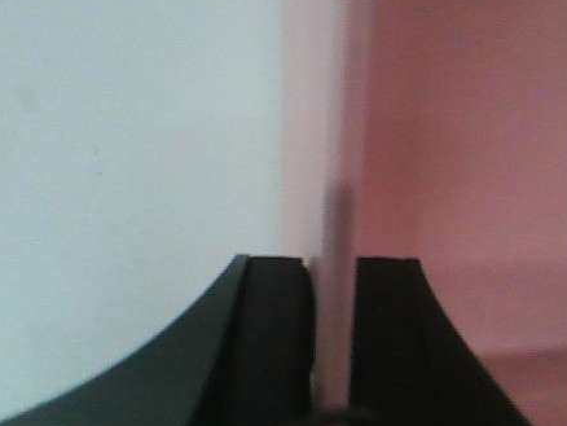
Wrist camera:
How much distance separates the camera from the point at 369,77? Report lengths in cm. Around 19.2 cm.
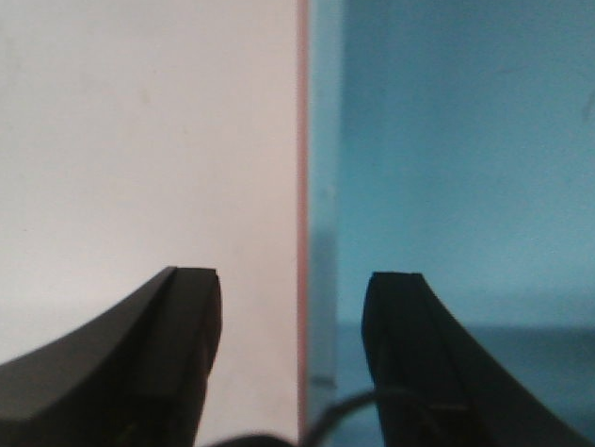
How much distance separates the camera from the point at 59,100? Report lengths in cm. Around 20.2 cm.
